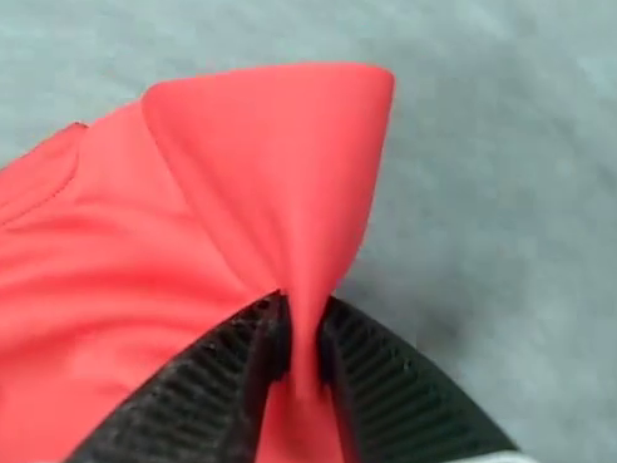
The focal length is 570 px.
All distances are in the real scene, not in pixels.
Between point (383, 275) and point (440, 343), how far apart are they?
37 mm

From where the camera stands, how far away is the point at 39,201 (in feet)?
0.651

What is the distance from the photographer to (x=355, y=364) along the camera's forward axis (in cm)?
11.0

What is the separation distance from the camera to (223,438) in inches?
3.48

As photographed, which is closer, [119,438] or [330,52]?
[119,438]

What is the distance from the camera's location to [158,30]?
234 mm

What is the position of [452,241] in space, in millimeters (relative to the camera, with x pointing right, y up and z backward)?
(59, -4, -232)

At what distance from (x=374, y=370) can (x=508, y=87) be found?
0.163m

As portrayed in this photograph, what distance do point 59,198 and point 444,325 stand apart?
0.154 metres

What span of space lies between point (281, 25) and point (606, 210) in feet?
0.499

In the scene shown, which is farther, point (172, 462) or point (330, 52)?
point (330, 52)

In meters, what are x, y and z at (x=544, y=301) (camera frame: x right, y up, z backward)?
(0.097, -0.029, -0.232)

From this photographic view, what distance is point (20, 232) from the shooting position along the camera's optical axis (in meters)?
0.197

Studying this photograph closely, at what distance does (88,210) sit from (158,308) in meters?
0.042

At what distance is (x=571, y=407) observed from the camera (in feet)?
0.768

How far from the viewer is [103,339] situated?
0.628 feet

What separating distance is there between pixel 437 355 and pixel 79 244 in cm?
14.4

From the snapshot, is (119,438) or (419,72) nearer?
(119,438)

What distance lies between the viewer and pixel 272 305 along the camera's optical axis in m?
0.133

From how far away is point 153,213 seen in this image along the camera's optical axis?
190mm

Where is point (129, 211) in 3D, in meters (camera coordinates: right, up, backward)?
(-0.059, 0.007, -0.192)
